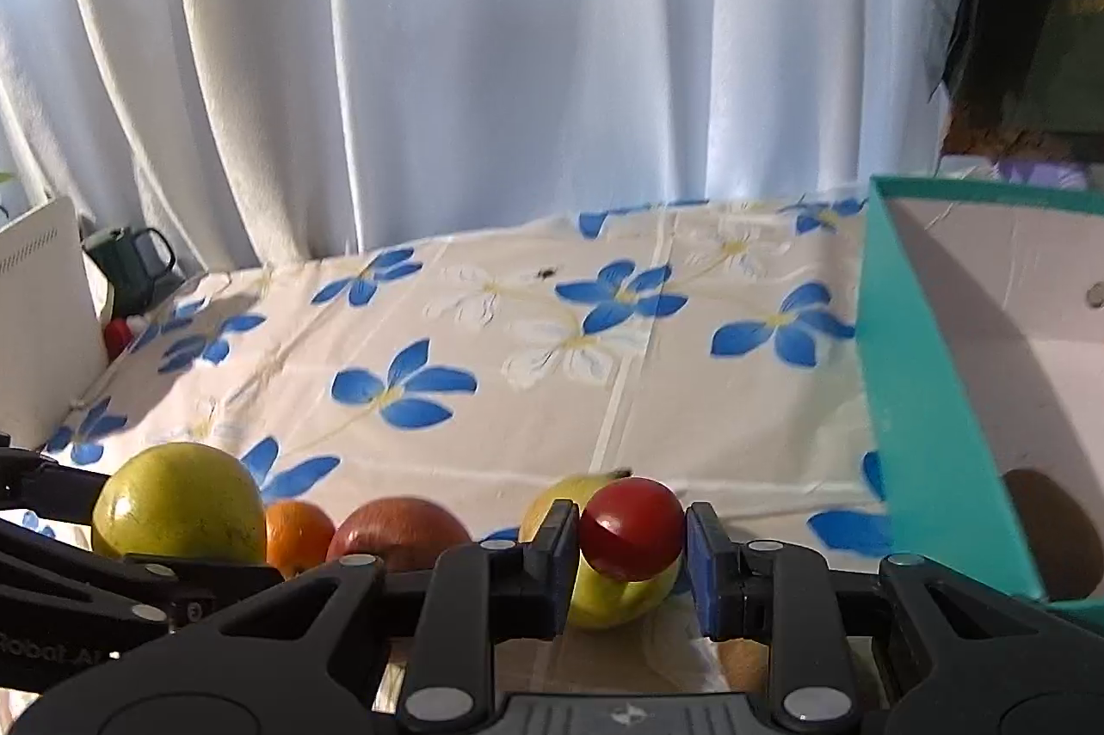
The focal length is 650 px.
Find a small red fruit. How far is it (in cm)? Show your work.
Pixel: (632, 519)
Endpoints: (631, 477), (631, 580)
Size in the image = 580 - 477 = 103 px
Physical size ≈ 2.2 cm
Depth = focal length · physical size / size in the image = 650 · 2.2 / 103 = 13.9 cm
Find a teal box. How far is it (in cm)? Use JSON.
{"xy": [1063, 337], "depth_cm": 37.3}
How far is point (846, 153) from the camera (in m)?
0.59
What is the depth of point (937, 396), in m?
0.20
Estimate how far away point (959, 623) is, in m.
0.07
